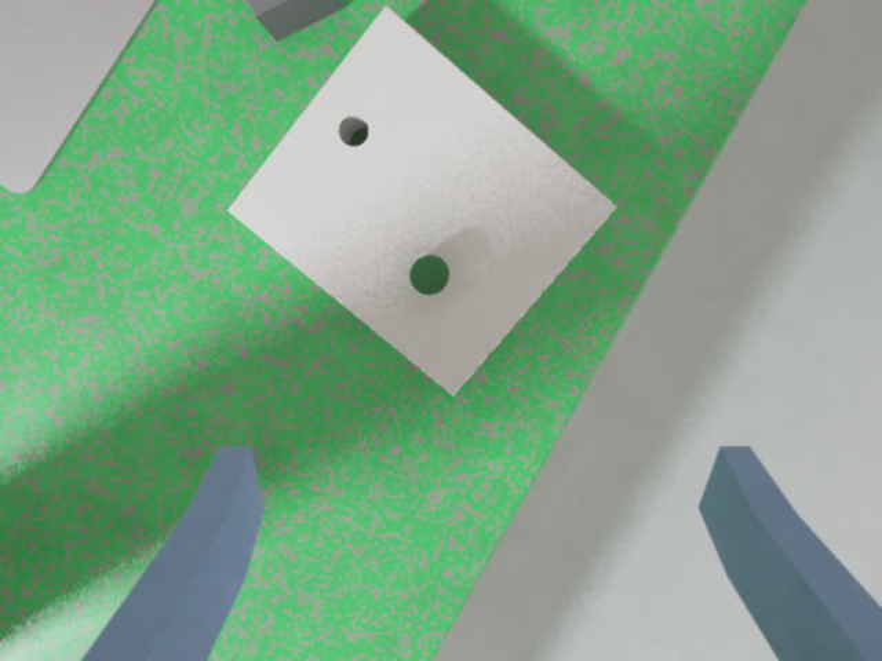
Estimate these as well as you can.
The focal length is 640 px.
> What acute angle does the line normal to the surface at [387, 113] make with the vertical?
About 0 deg.
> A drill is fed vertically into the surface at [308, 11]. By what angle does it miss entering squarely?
About 90 deg.
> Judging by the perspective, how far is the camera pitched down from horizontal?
About 82 deg.
